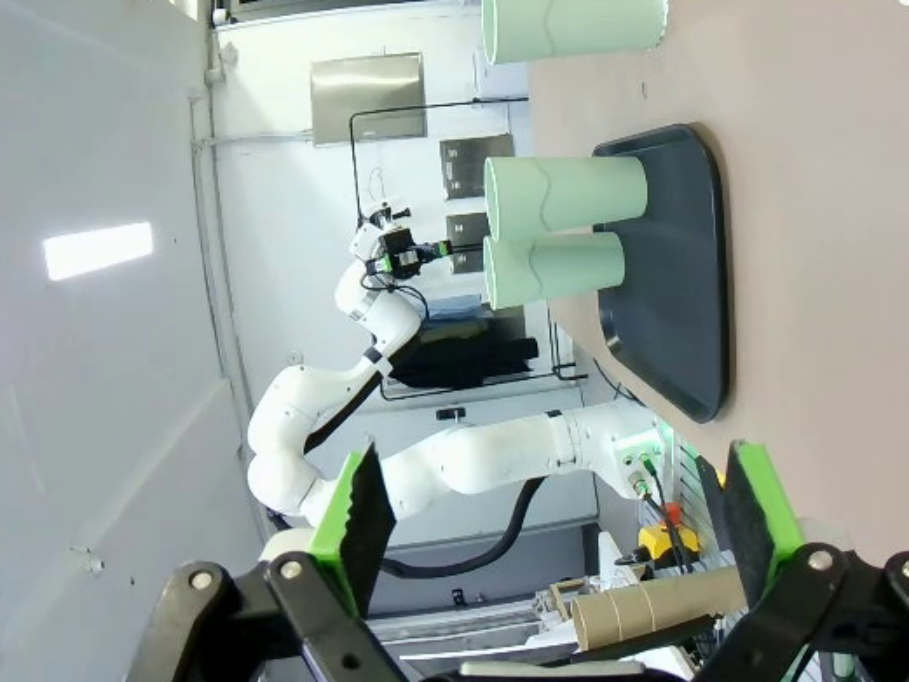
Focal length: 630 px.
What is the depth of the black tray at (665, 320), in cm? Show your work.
True size ~ 26.4 cm
Edges: (658, 130), (666, 399)
Size in the image = sqrt((666 - 658)**2 + (399 - 130)**2) = 269 px
Distance from the camera = focal length * true size / size in the image = 630 * 26.4 / 269 = 61.8 cm
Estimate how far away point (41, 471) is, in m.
1.71
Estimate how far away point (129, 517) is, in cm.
231.0
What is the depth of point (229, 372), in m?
4.01
